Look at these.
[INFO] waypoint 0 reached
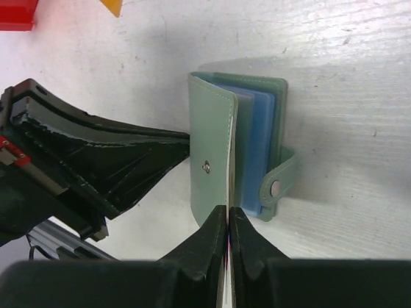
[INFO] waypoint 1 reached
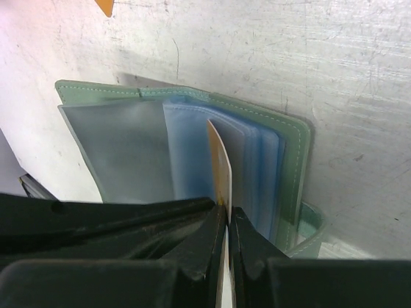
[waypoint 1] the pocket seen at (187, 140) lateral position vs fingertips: 1.0 inches left
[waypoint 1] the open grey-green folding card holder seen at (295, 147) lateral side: right
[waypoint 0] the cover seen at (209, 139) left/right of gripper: left
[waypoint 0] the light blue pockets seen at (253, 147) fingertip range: 2.0 inches
